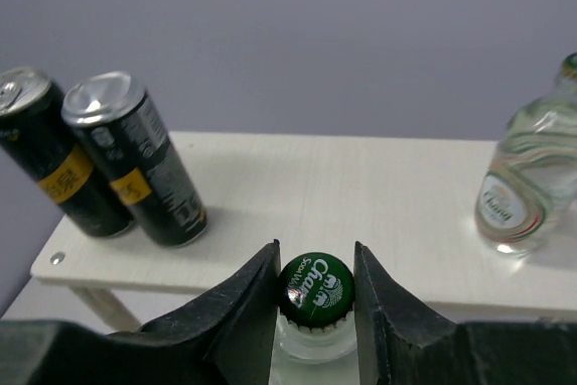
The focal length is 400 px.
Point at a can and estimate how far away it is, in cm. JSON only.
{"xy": [111, 114], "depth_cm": 25.0}
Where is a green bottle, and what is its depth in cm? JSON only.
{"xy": [545, 157], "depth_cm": 26.1}
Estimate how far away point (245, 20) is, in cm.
49.9
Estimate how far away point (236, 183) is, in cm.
40.6
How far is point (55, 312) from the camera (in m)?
0.693
